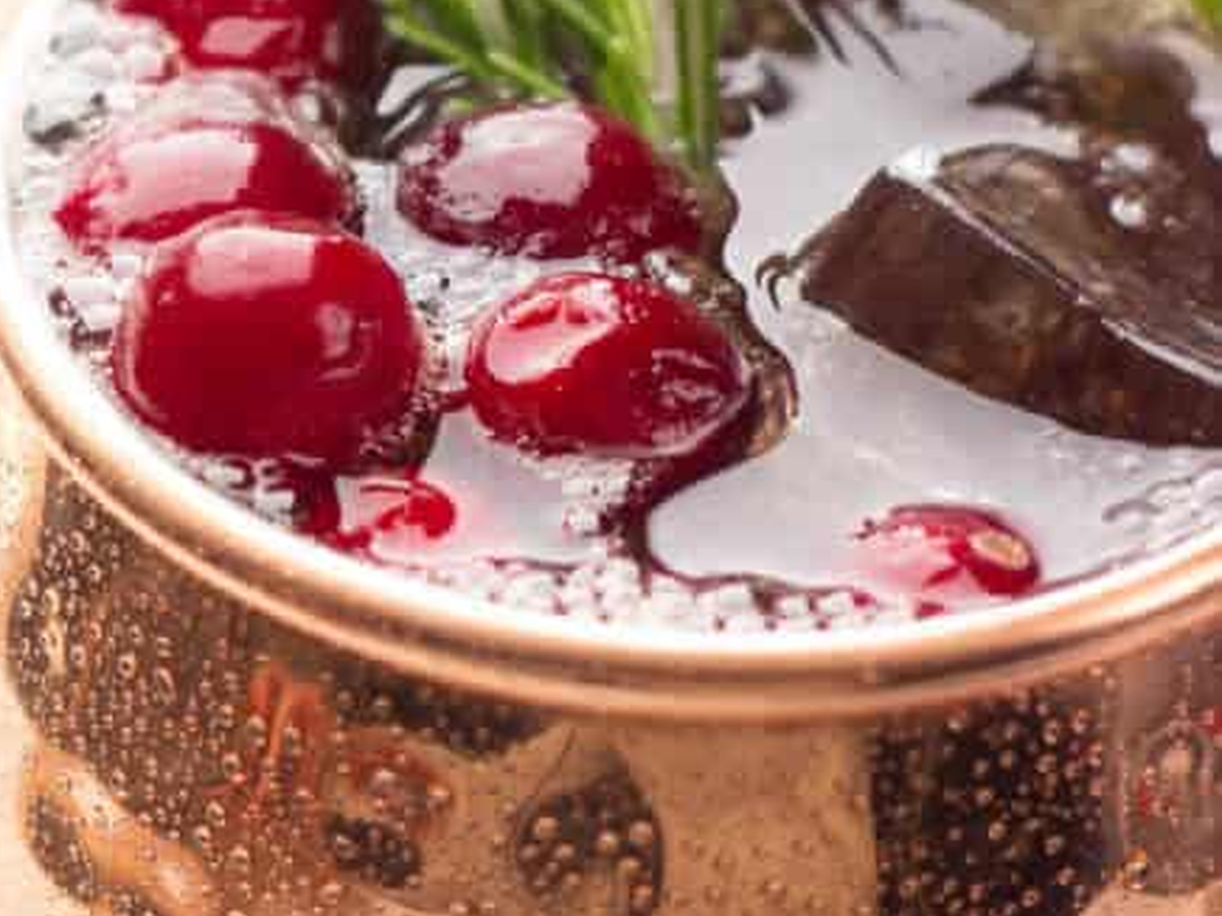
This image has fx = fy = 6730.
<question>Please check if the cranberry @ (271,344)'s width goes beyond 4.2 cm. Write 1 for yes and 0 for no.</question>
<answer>0</answer>
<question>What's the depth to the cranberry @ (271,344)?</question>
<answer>14.8 in</answer>
